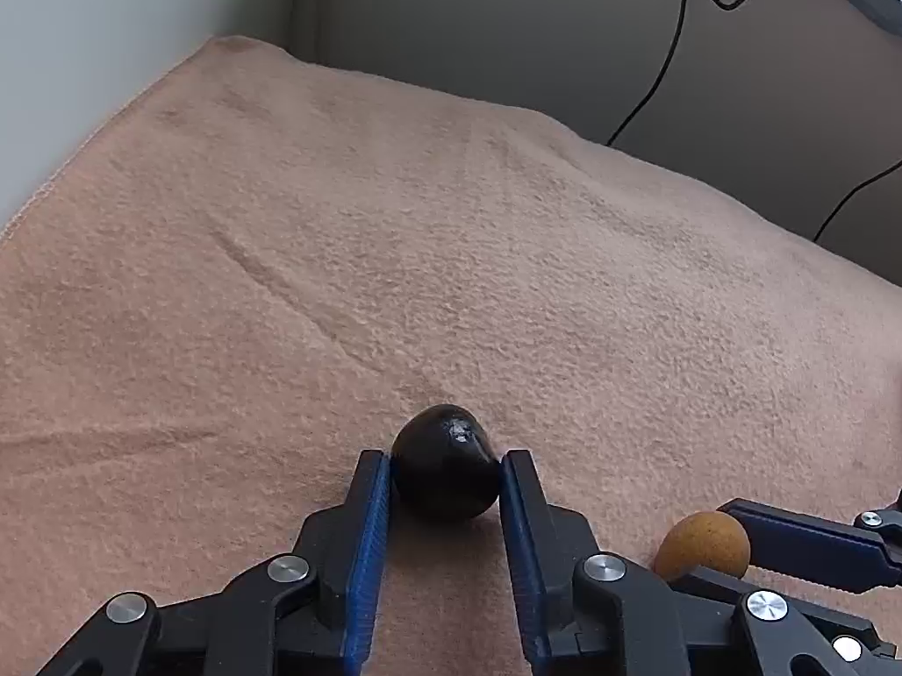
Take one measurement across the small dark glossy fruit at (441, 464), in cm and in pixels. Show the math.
Real span ≈ 2.6 cm
Edge pixels: (418, 413), (468, 520)
Span in pixels = √((468 − 418)² + (520 − 413)²) = 118 px
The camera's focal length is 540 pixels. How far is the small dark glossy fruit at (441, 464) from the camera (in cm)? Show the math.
Distance from the camera = focal length × real span ÷ span in pixels = 540 × 2.6 ÷ 118 = 11.9 cm
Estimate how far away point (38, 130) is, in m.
0.124
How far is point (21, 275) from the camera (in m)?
0.117
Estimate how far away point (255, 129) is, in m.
0.189
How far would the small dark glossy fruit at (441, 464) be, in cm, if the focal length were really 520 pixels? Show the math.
Distance from the camera = focal length × real span ÷ span in pixels = 520 × 2.6 ÷ 118 = 11.5 cm
